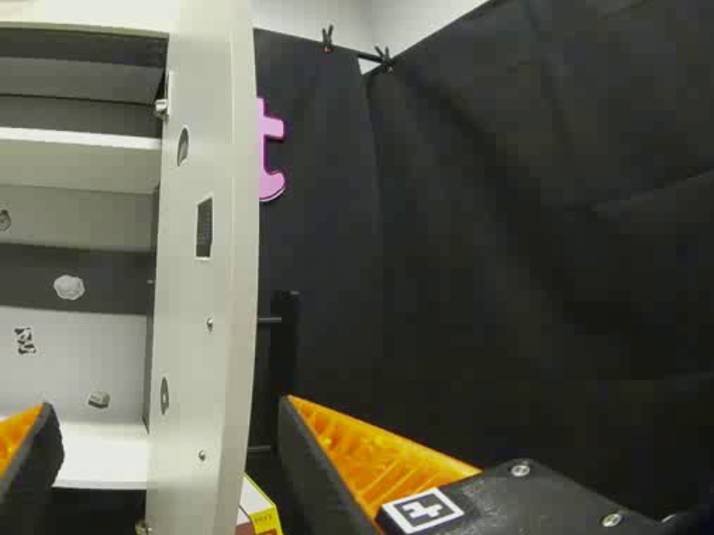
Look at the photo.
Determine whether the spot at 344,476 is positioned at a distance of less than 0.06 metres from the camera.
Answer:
No
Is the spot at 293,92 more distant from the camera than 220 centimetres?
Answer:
No
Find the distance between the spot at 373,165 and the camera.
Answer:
About 114.5 centimetres
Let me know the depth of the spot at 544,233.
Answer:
About 87.0 centimetres
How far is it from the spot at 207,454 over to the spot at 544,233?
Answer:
About 80.7 centimetres
